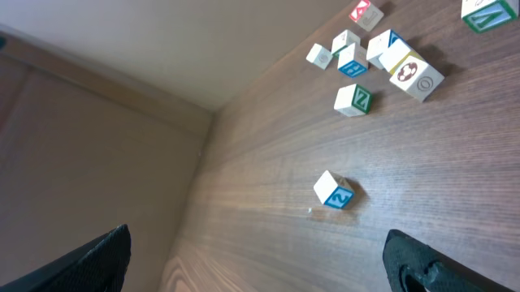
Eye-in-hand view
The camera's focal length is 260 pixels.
### How would you describe where the green-faced cube at pixel (486,13) is, relative to the fingers, on all three gripper axes?
I'd say 19.9 cm to the right, 8.2 cm up and 18.6 cm forward.

### Q: fingertip offset to the pale cube at pixel (416,78) in gripper frame?
15.3 cm to the right, 2.5 cm up and 18.8 cm forward from the fingertips.

